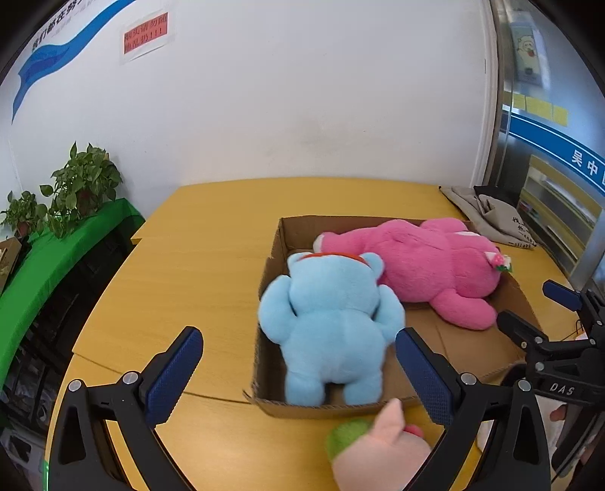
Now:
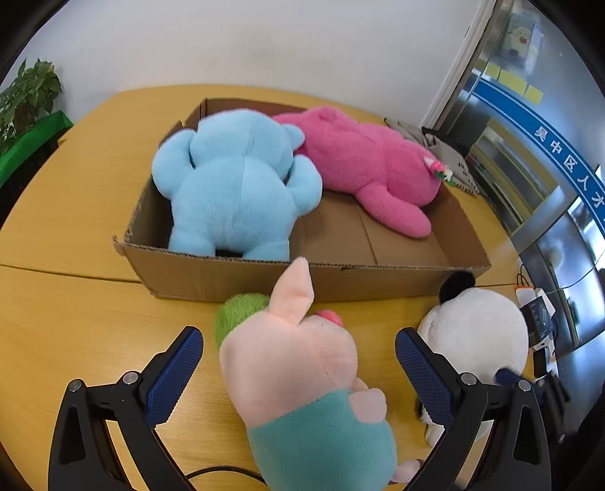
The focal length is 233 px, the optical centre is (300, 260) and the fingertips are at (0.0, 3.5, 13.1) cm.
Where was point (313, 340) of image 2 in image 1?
[403, 453]
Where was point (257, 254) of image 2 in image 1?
[358, 388]
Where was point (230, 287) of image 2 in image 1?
[339, 414]
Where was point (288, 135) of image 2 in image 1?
[372, 271]
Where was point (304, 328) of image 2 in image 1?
[397, 444]
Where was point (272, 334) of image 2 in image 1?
[376, 452]
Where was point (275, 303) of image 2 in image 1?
[376, 430]
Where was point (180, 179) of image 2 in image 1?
[288, 332]
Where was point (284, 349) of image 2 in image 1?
[385, 462]
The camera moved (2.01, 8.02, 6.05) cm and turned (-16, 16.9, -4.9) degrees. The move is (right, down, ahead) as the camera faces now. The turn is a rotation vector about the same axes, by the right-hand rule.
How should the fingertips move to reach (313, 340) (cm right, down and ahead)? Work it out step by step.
In image 1: (403, 453)
Lens distortion: too large to triangulate
Depth ≈ 14.0 cm
Right of the camera ≈ 0.9 cm
Down from the camera ≈ 5.1 cm
Offset = (right, down, depth) - fingertips = (0.9, 5.1, 14.0) - (0.0, 3.5, 13.1) = (0.9, 1.6, 0.9) cm
Is that point where the fingertips would close? maybe
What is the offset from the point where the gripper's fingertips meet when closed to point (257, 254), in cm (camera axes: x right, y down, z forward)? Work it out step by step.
In image 1: (358, 388)
Lens distortion: too large to triangulate
Depth ≈ 20.6 cm
Right of the camera = (x - centre x) · depth / focal length = (257 - 300) · 20.6 / 233 = -3.8 cm
Down from the camera = (y - centre y) · depth / focal length = (254 - 260) · 20.6 / 233 = -0.5 cm
Offset = (right, down, depth) - fingertips = (-3.8, -0.5, 20.6) - (0.0, 3.5, 13.1) = (-3.8, -4.0, 7.5) cm
Is that point where the fingertips would close? no
